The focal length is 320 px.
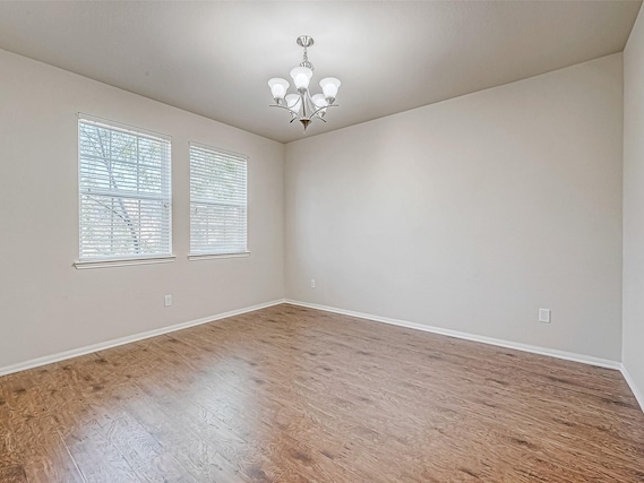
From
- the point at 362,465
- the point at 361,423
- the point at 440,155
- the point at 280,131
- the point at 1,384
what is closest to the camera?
the point at 362,465

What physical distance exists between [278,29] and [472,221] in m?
2.61

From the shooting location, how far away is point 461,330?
11.7ft

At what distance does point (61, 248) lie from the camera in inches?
112

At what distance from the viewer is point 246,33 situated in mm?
2362

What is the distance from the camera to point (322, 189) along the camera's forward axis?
4.79 metres

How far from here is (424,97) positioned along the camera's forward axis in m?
3.53

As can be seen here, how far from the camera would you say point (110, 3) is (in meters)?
2.05

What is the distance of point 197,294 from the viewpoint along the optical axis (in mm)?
3998

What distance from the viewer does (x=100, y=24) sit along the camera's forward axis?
2.24 meters

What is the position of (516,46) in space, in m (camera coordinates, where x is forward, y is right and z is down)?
(2.59, 1.56, -1.56)

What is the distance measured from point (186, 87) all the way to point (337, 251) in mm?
2752

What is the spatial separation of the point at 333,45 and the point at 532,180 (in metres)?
2.23

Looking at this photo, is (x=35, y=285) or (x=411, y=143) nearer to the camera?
(x=35, y=285)

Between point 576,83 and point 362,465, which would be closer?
point 362,465

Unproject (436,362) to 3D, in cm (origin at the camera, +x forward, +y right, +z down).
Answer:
(288, 102, 109)

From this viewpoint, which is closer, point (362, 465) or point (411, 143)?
point (362, 465)

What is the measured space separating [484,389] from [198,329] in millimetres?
3016

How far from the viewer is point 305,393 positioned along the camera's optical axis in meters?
2.31

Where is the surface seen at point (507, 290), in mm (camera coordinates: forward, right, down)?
(3263, 1874, 492)

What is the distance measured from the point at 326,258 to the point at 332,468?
331 centimetres

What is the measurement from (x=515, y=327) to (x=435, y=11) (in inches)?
114

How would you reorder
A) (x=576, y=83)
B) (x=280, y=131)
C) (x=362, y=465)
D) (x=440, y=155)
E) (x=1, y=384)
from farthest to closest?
(x=280, y=131), (x=440, y=155), (x=576, y=83), (x=1, y=384), (x=362, y=465)
